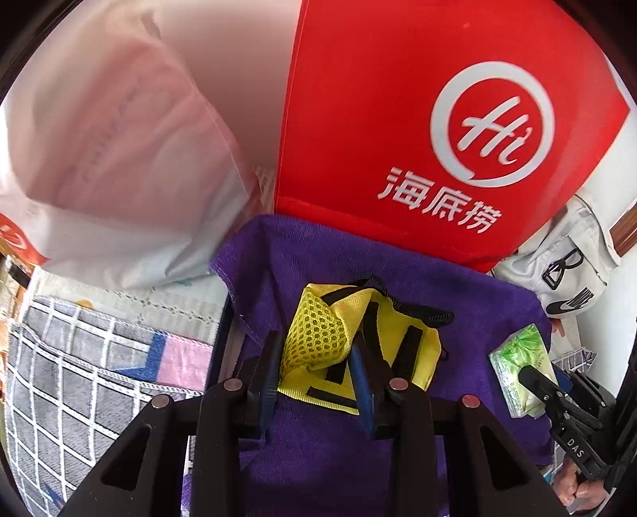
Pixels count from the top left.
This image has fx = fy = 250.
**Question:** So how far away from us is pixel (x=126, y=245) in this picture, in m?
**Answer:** 0.105 m

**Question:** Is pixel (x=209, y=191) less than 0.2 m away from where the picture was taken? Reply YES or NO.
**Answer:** YES

